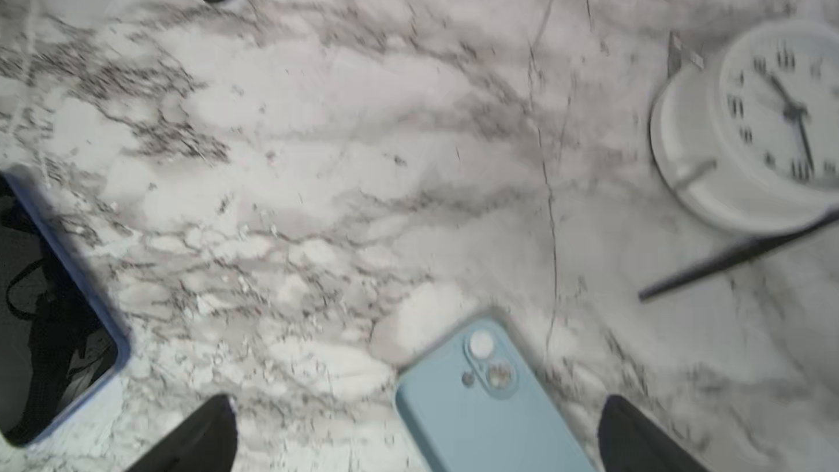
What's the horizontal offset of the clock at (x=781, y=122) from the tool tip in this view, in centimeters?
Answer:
20 cm right, more or less.
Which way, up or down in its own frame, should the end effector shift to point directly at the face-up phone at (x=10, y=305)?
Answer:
You'd move down.
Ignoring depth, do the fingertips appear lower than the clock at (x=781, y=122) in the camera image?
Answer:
Yes.
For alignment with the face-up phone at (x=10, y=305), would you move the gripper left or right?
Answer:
From what I can see, left.
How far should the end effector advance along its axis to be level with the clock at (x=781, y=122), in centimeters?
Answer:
Looks like 15 cm.
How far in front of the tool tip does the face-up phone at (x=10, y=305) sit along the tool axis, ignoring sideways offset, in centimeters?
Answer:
About 11 cm.
